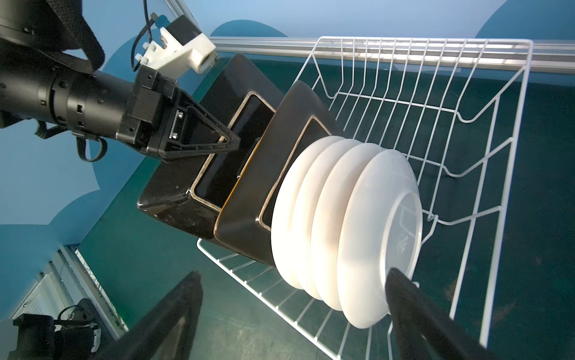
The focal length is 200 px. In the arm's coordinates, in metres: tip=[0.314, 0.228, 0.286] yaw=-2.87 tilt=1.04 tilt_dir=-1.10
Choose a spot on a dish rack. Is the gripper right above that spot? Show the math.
Dish rack: at (382, 96)
Where the gripper would land: (327, 286)
Offset right in the picture ≈ 0.136 m
Offset up in the picture ≈ 0.340 m
Picture right, in the arm's axes = (cos(yaw), sin(yaw)) = (cos(-2.87), sin(-2.87)) = (-0.963, -0.268)
Picture up, in the arm's axes = (-sin(yaw), cos(yaw)) = (0.268, -0.963)
Move = offset right * picture right + offset up * picture up = 0.136 * (-0.963, -0.268) + 0.340 * (0.268, -0.963) = (-0.040, -0.364) m
Target = tip + move = (0.314, 0.228) + (-0.040, -0.364) = (0.274, -0.136) m
Distance to move = sqrt((-0.040)^2 + (-0.364)^2) = 0.366 m
Lined up (within 0.02 m)? 0.366 >= 0.02, so no
